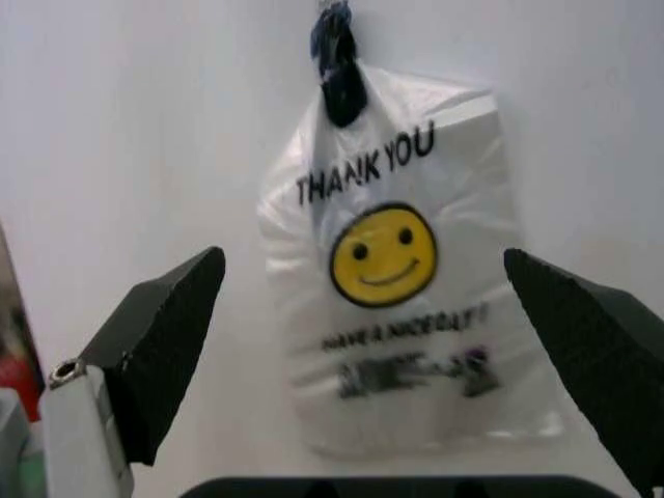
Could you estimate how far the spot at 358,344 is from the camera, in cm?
41.3 centimeters.

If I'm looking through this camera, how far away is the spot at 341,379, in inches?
16.9 inches.

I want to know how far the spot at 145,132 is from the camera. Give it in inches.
20.6 inches.

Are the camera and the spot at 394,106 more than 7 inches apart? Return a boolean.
True

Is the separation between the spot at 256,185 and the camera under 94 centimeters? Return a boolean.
True

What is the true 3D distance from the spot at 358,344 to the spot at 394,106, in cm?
21.3 centimeters.

